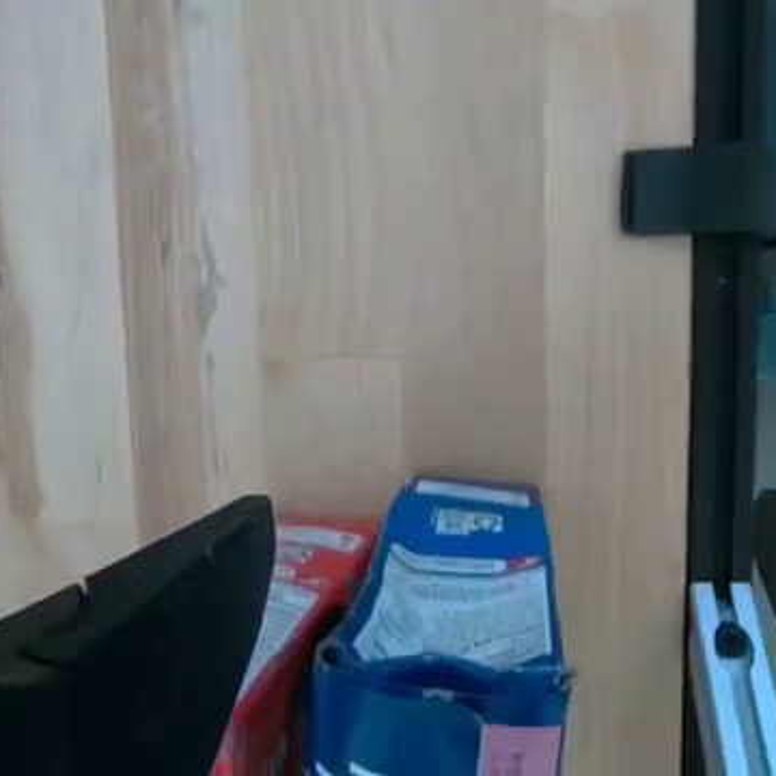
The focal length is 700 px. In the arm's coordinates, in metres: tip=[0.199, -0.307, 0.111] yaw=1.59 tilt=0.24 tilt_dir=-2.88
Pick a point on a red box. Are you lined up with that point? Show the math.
Red box: at (298, 604)
Spot straight below the gripper: (500, 412)
Offset right in the image ≈ -0.049 m
Offset up in the image ≈ -0.037 m
Image right, in the arm's axes = (cos(yaw), sin(yaw)) = (cos(1.59), sin(1.59)) = (-0.019, 1.000)
Image up, in the arm's axes = (-sin(yaw), cos(yaw)) = (-1.000, -0.019)
Move = offset right × image right + offset up × image up = -0.049 × (-0.019, 1.000) + (-0.037) × (-1.000, -0.019) = (0.038, -0.048) m
Target = tip + move = (0.199, -0.307) + (0.038, -0.048) = (0.237, -0.355) m
Length of the move = √(0.038² + (-0.048)²) = 0.061 m
Lined up (within 0.02 m)? 0.061 ≥ 0.02, so no
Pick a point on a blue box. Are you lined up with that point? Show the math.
Blue box: at (445, 615)
Spot straight below the gripper: (500, 412)
Offset right in the image ≈ -0.011 m
Offset up in the image ≈ -0.026 m
Image right, in the arm's axes = (cos(yaw), sin(yaw)) = (cos(1.59), sin(1.59)) = (-0.019, 1.000)
Image up, in the arm's axes = (-sin(yaw), cos(yaw)) = (-1.000, -0.019)
Move = offset right × image right + offset up × image up = -0.011 × (-0.019, 1.000) + (-0.026) × (-1.000, -0.019) = (0.026, -0.011) m
Target = tip + move = (0.199, -0.307) + (0.026, -0.011) = (0.225, -0.318) m
Length of the move = √(0.026² + (-0.011)²) = 0.028 m
Lined up (within 0.02 m)? 0.028 ≥ 0.02, so no
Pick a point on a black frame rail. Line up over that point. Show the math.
Black frame rail: at (723, 324)
Spot straight below the gripper: (500, 412)
Offset right in the image ≈ 0.068 m
Offset up in the image ≈ 0.028 m
Image right, in the arm's axes = (cos(yaw), sin(yaw)) = (cos(1.59), sin(1.59)) = (-0.019, 1.000)
Image up, in the arm's axes = (-sin(yaw), cos(yaw)) = (-1.000, -0.019)
Move = offset right × image right + offset up × image up = 0.068 × (-0.019, 1.000) + 0.028 × (-1.000, -0.019) = (-0.029, 0.067) m
Target = tip + move = (0.199, -0.307) + (-0.029, 0.067) = (0.170, -0.240) m
Length of the move = √((-0.029)² + 0.067²) = 0.073 m
Already lined up (within 0.02 m)? 0.073 ≥ 0.02, so no
